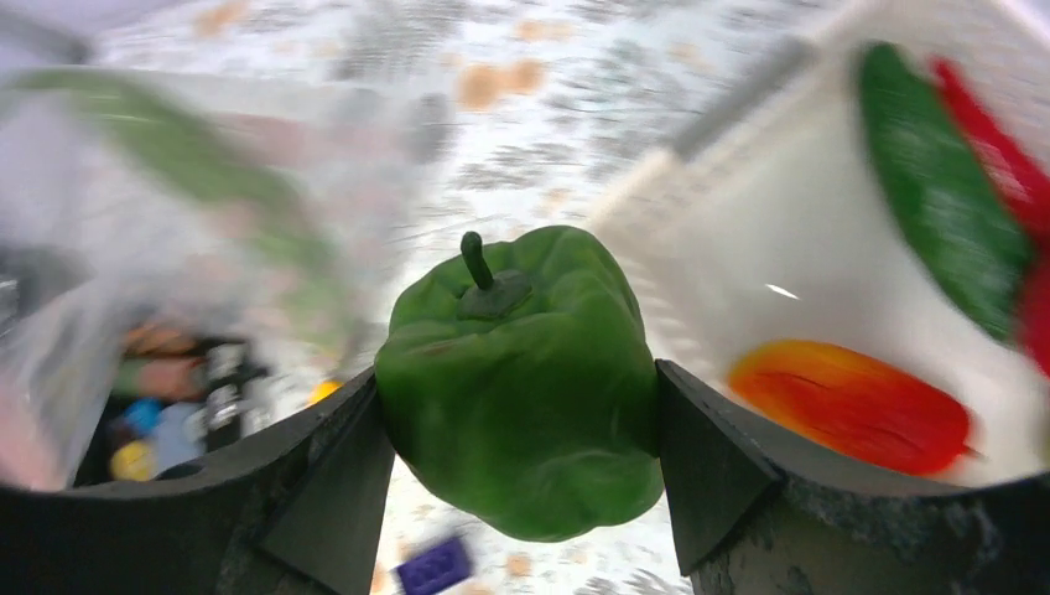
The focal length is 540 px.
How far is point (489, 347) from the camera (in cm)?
11.4
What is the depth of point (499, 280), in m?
0.132
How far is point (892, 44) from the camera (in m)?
0.265
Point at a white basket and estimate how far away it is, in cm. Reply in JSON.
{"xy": [746, 229], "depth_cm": 33.6}
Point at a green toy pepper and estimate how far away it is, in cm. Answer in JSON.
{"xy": [515, 368], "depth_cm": 11.3}
